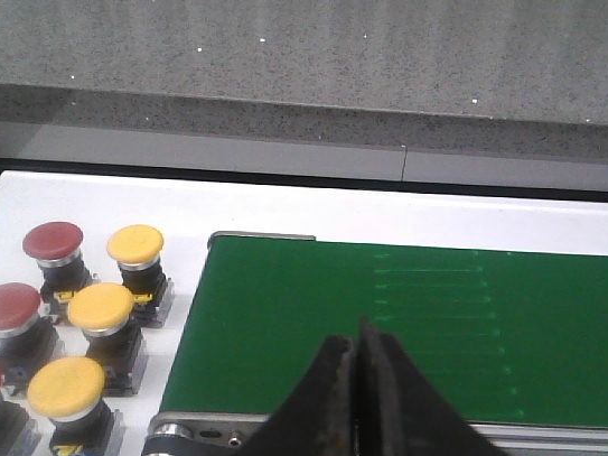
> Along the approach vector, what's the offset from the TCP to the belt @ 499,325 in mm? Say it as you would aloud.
two hundred twenty-six millimetres
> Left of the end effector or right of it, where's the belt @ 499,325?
right
